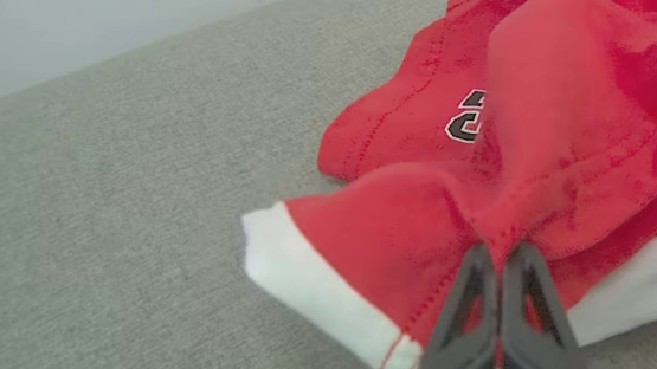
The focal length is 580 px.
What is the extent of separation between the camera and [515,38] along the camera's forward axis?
0.154 meters

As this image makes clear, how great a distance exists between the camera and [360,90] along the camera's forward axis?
0.901ft

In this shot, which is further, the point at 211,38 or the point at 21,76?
the point at 21,76

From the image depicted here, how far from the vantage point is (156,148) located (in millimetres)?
275

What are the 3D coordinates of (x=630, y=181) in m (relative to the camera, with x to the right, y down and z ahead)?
(0.070, -0.001, 0.123)

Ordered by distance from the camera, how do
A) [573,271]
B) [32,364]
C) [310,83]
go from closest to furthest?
[573,271], [32,364], [310,83]

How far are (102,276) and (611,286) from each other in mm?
174

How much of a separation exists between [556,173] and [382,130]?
0.359ft

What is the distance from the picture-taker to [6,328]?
0.222 meters

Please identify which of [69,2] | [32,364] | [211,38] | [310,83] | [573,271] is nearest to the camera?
[573,271]

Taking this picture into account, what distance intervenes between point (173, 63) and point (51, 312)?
158 millimetres

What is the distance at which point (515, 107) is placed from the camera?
0.441 feet

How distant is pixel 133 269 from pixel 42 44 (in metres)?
0.327

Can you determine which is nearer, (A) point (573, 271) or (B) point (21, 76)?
(A) point (573, 271)

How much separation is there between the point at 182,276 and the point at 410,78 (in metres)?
0.116

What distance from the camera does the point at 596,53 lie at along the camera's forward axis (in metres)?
0.144

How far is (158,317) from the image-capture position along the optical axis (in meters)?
0.209

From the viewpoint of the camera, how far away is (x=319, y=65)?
0.978 ft

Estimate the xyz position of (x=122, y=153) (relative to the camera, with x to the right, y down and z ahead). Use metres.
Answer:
(-0.085, -0.013, 0.278)

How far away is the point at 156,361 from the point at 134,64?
201 millimetres

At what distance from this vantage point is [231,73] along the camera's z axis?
310 mm

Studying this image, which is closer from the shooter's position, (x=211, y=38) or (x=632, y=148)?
(x=632, y=148)

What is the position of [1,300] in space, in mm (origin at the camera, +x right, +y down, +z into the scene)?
(-110, 41, 231)
